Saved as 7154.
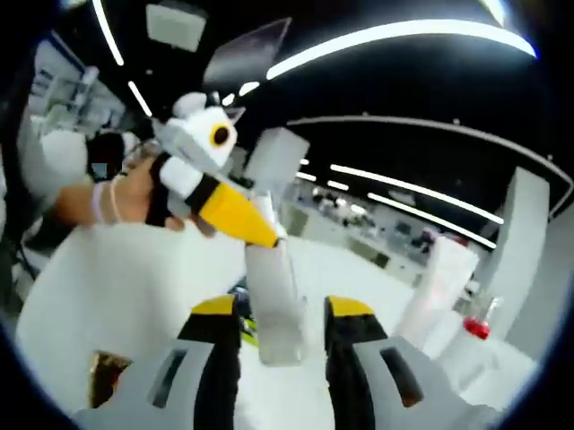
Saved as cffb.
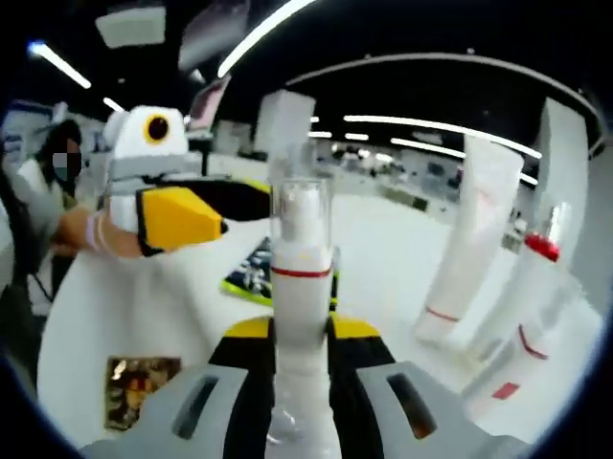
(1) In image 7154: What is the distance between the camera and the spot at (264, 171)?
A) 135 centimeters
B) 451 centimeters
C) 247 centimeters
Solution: B)
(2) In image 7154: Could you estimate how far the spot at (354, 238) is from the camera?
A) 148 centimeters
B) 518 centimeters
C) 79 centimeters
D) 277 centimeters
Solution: D)
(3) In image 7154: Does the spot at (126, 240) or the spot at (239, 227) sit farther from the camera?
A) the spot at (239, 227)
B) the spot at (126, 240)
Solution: B)
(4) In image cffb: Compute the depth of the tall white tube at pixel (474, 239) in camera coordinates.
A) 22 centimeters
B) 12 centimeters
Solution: B)
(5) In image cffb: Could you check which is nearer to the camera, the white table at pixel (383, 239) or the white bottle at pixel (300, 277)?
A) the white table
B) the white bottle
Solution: B)
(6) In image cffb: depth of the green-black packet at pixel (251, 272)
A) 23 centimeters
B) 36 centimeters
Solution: A)
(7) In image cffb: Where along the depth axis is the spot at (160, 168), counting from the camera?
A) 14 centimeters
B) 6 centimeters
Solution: A)
